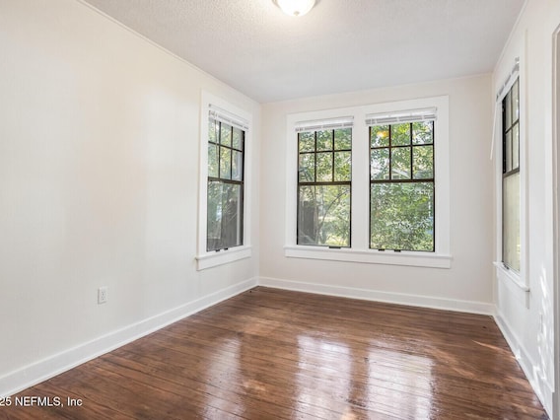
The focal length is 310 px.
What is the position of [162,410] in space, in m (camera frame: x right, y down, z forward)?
(-0.67, 1.14, 1.79)

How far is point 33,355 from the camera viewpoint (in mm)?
2077

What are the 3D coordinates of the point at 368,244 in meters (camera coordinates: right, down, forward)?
(1.14, 0.44, 3.96)

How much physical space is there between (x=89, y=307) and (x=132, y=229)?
68 cm

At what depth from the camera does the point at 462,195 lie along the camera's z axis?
3.47 m

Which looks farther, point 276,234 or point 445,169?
point 276,234

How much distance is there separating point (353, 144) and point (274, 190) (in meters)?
1.29

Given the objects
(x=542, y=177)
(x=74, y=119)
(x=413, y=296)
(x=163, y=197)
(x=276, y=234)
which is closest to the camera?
(x=542, y=177)

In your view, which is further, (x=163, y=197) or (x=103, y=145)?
(x=163, y=197)

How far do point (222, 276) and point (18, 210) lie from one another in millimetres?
2250

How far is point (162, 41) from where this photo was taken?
289 cm

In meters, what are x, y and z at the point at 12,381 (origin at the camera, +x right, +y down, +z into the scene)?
(-1.65, 1.06, 1.97)

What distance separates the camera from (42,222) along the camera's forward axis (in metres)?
2.12

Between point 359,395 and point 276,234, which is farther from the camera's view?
point 276,234

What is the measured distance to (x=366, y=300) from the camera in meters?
3.88

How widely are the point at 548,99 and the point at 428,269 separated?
2.33m

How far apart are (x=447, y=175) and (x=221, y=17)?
2866 millimetres

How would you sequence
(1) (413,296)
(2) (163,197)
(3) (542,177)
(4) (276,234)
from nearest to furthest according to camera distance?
(3) (542,177) < (2) (163,197) < (1) (413,296) < (4) (276,234)

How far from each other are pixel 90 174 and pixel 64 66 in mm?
762

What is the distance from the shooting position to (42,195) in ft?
6.96

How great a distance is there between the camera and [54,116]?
7.15 feet

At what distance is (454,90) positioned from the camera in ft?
11.5

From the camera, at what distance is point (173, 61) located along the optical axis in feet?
10.3
